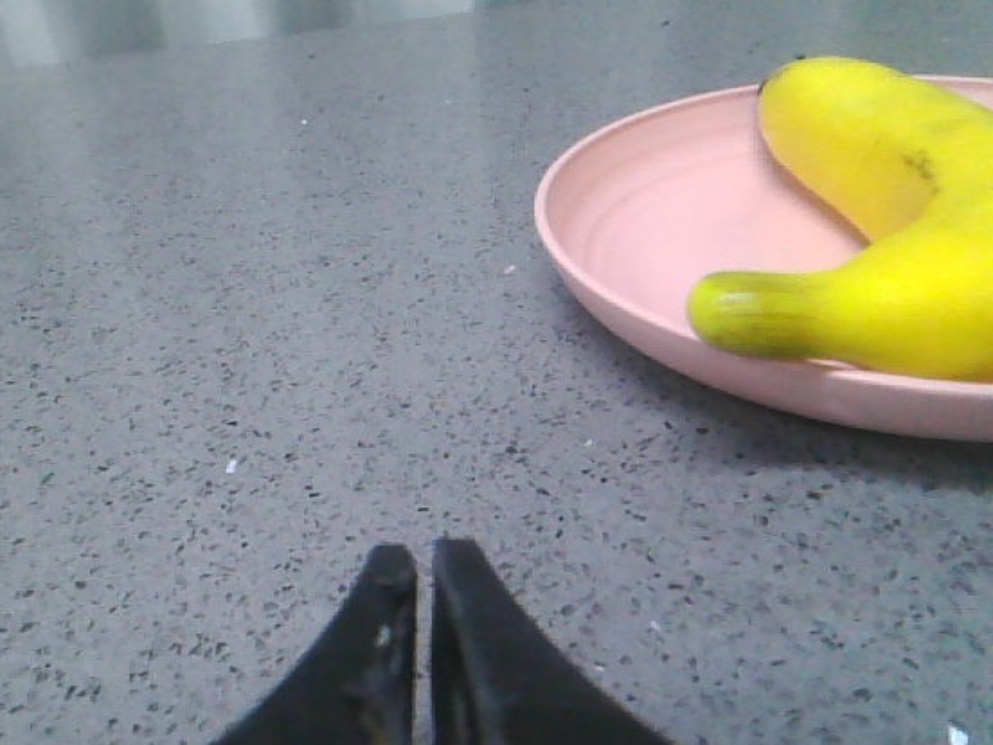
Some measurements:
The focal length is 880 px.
- I want to touch the pink plate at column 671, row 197. How should I move, in my own frame (inches)?
- right 3.6 inches, up 1.1 inches, forward 8.4 inches
